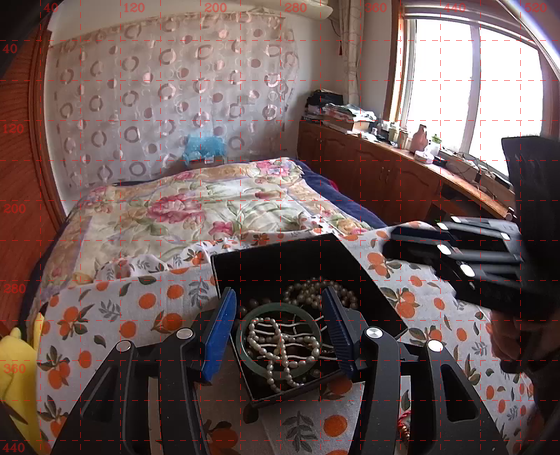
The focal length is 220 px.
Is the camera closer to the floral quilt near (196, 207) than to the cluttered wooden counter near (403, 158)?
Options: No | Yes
Yes
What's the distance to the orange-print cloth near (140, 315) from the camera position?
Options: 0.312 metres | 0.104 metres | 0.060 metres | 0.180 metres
0.180 metres
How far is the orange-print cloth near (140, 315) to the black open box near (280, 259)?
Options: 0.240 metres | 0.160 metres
0.160 metres
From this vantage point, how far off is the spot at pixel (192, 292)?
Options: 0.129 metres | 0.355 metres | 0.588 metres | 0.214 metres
0.214 metres
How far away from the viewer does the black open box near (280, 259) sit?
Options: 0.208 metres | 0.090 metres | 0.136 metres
0.208 metres
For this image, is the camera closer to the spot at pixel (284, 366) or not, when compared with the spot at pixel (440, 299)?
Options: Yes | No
Yes
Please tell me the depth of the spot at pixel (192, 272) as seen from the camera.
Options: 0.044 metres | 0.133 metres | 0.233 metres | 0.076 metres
0.233 metres
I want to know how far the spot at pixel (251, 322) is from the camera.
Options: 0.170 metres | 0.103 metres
0.170 metres
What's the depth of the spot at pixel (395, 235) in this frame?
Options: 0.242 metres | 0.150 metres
0.150 metres
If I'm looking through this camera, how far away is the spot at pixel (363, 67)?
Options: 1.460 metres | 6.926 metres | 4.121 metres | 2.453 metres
1.460 metres
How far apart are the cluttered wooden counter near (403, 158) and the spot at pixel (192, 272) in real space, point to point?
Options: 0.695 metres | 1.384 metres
1.384 metres
